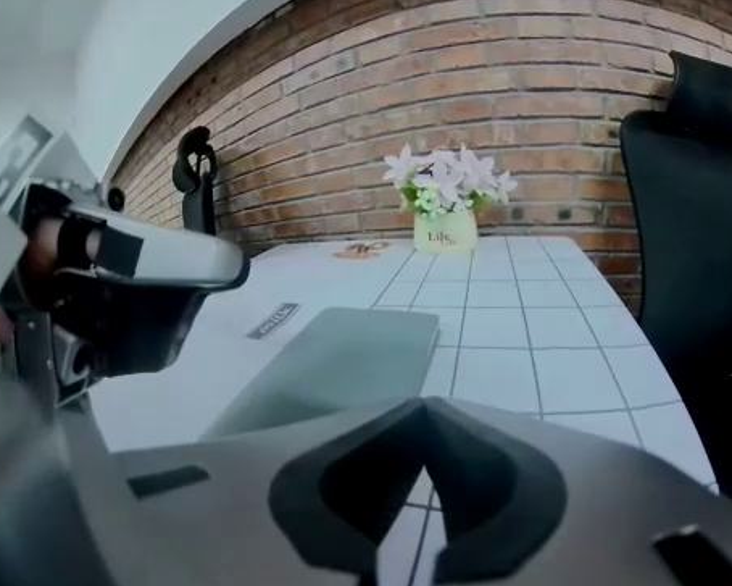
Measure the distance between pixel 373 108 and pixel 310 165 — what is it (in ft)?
0.784

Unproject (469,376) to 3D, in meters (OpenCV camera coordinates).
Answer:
(0.082, 0.070, 0.180)

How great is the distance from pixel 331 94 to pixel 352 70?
0.082m

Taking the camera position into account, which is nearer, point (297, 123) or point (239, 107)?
point (297, 123)

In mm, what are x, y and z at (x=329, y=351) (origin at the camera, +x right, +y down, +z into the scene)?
(-37, 57, 242)

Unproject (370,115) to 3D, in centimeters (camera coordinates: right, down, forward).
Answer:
(-0.8, -42.4, 50.5)

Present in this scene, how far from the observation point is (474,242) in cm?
41.1

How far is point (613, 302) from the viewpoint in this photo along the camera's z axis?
0.613 ft

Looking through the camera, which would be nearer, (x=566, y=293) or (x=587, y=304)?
(x=587, y=304)

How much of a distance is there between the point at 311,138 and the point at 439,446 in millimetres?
729

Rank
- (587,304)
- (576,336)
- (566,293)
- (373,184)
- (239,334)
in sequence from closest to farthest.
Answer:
(576,336)
(587,304)
(566,293)
(239,334)
(373,184)

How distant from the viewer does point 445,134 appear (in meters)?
0.450

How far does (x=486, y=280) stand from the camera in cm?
30.7

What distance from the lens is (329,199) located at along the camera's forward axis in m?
0.668

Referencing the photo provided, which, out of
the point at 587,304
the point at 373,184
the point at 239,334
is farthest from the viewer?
the point at 373,184

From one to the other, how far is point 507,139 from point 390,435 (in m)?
0.562

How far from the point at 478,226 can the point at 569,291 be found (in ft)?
1.065

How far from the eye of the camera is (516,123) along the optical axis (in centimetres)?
36.8

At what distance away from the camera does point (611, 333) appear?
0.514 feet

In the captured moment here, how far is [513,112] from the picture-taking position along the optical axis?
14.16 inches

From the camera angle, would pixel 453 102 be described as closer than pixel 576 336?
No

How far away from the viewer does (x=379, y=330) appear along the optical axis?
0.826ft

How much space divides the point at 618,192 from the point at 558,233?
16.9 cm
